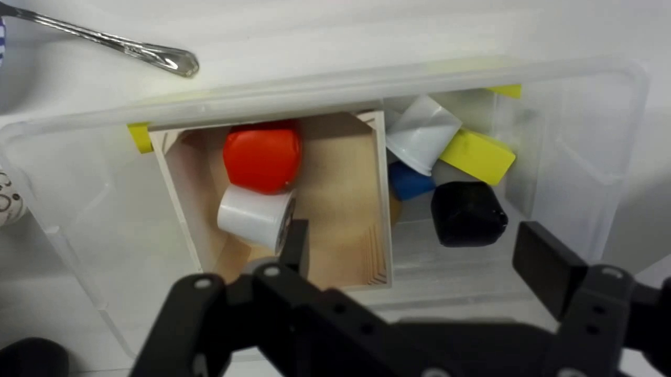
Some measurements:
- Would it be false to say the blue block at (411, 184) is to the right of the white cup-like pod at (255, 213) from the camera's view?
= no
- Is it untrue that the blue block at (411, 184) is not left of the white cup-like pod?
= no
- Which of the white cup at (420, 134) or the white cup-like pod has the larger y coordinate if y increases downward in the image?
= the white cup-like pod
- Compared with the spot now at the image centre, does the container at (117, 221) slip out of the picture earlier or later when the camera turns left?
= later
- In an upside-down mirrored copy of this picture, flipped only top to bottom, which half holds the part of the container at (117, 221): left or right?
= left
